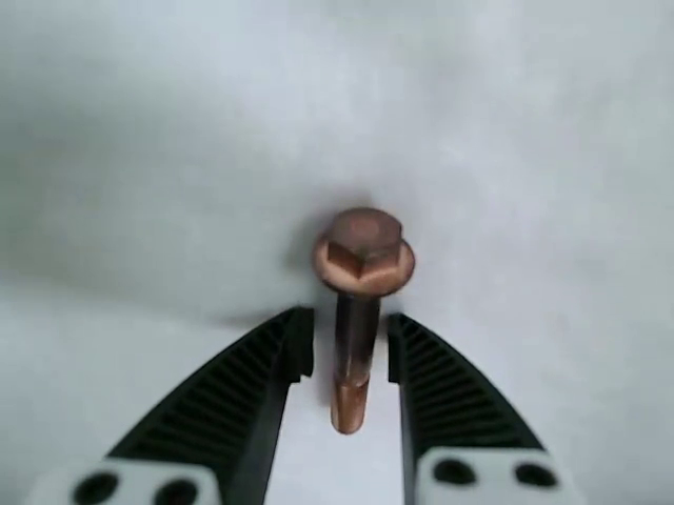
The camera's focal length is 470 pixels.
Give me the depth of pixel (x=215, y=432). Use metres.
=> 0.088 metres
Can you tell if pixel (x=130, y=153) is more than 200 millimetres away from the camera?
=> no
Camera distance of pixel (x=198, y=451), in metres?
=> 0.084 metres
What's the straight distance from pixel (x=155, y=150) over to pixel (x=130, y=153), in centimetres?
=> 0.6 centimetres
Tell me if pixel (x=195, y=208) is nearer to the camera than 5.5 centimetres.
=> no
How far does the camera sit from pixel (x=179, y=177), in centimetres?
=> 12.1 centimetres
